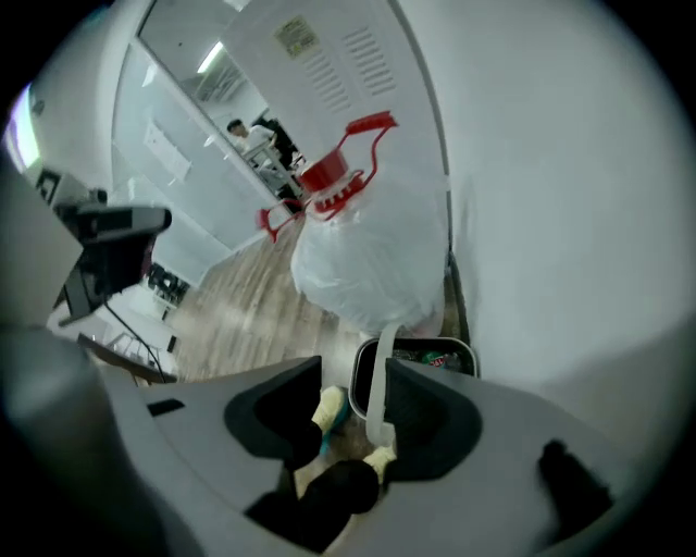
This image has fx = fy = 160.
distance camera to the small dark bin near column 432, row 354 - 33.5 cm
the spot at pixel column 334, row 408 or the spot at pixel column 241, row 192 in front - the spot at pixel column 334, row 408
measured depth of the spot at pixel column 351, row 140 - 27.0 cm
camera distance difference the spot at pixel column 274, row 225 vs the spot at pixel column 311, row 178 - 137.2 cm
